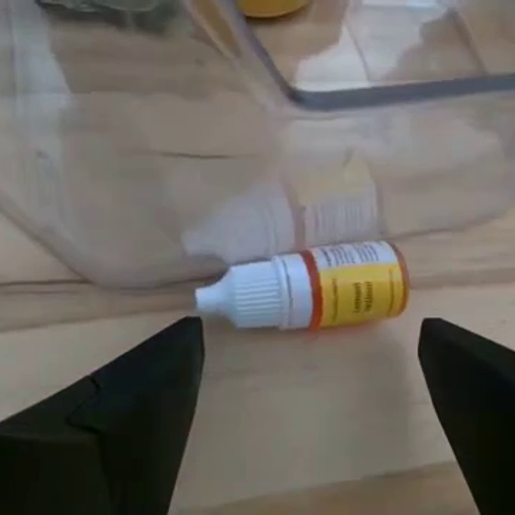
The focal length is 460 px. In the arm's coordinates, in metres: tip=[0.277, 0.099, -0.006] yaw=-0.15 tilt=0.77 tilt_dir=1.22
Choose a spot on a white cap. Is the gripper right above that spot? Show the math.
White cap: pixel (245, 298)
Going straight down, the gripper lands at: (315, 342)
Error right in the image ≈ -0.018 m
Error up in the image ≈ 0.006 m
Image right, in the arm's axes = (cos(yaw), sin(yaw)) = (cos(-0.15), sin(-0.15)) = (0.989, -0.149)
Image up, in the arm's axes = (-sin(yaw), cos(yaw)) = (0.149, 0.989)
Move = error right × image right + error up × image up = -0.018 × (0.989, -0.149) + 0.006 × (0.149, 0.989) = (-0.017, 0.009) m
Goal = tip + move = (0.277, 0.099) + (-0.017, 0.009) = (0.260, 0.108) m
Distance to move = √((-0.017)² + 0.009²) = 0.019 m
Lined up (within 0.02 m)? 0.019 < 0.02, so yes
